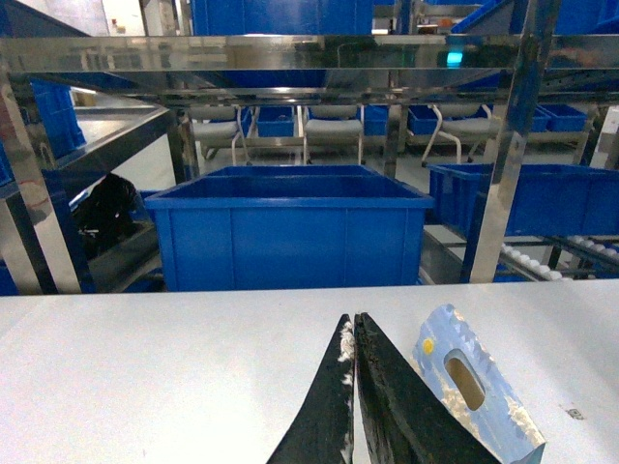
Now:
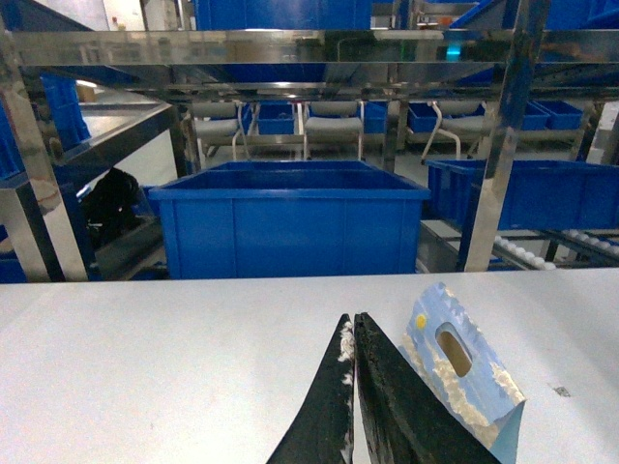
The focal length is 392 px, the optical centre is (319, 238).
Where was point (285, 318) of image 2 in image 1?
[285, 333]
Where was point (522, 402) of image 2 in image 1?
[542, 444]
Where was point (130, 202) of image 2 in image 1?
[127, 208]
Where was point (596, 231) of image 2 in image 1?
[600, 237]
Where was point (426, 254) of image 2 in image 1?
[428, 262]
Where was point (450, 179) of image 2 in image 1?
[452, 184]
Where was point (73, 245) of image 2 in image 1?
[65, 256]
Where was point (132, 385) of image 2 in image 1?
[124, 406]
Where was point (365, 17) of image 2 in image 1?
[366, 22]
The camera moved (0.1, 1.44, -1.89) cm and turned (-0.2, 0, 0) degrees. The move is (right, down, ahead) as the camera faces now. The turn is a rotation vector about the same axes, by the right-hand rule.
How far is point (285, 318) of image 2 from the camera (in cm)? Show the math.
In image 1: (285, 333)
Lens distortion: small
Corrected for the turn = (285, 333) rotated by (0.2, 0, 0) degrees = (285, 332)
Disparity in y = 332 − 318 = 14 px
Pixels from centre = 332 − 238 = 94 px
Depth = (focal length × move down − pixels from centre × move ahead) / disparity = (392 × 1.44 − 94 × (-1.89)) / 14 = (564.48 − (-177.66)) / 14 = 742.14 / 14 = 53.0 cm
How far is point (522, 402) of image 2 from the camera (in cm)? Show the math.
In image 1: (542, 444)
Lens distortion: small
Corrected for the turn = (542, 444) rotated by (0.2, 0, 0) degrees = (542, 442)
Disparity in y = 442 − 402 = 40 px
Pixels from centre = 442 − 238 = 204 px
Depth = (focal length × move down − pixels from centre × move ahead) / disparity = (392 × 1.44 − 204 × (-1.89)) / 40 = (564.48 − (-385.56)) / 40 = 950.04 / 40 = 23.8 cm
